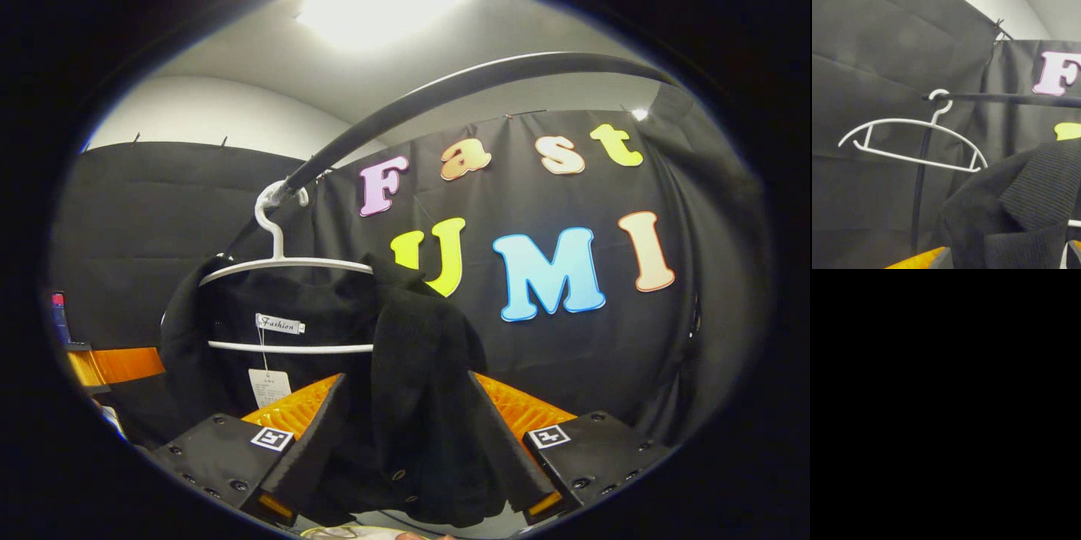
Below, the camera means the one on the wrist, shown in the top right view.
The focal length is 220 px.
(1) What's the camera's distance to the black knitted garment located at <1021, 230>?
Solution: 0.160 m.
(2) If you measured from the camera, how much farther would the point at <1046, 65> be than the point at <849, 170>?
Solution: 0.234 m.
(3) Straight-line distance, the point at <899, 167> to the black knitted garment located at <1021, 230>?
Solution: 0.883 m.
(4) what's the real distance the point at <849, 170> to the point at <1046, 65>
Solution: 1.168 m.
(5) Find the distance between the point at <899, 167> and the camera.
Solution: 0.992 m.
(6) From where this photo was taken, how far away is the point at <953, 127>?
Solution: 1.170 m.
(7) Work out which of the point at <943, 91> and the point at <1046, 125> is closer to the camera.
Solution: The point at <943, 91>.
